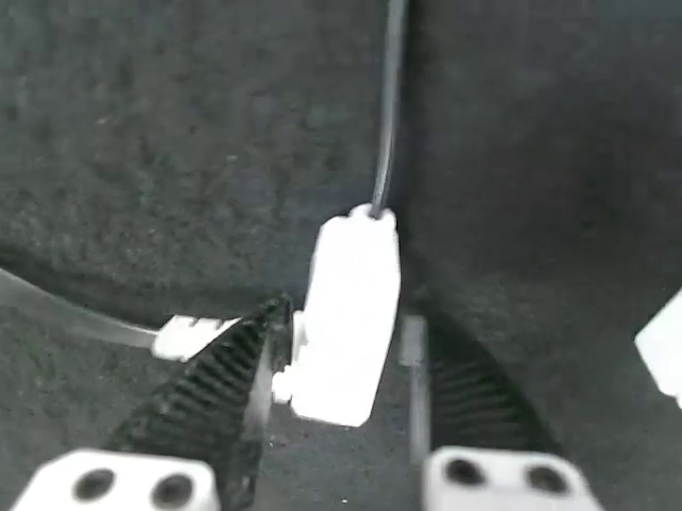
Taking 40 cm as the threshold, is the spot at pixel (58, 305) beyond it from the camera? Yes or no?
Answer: no
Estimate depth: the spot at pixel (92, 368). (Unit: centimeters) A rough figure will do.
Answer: 17 cm
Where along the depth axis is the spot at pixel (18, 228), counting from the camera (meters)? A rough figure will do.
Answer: 0.14 m
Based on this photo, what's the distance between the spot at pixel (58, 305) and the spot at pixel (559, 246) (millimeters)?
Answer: 148 mm
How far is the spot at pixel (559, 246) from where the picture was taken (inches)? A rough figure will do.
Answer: 5 in
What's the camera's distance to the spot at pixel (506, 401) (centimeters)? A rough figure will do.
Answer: 9 cm
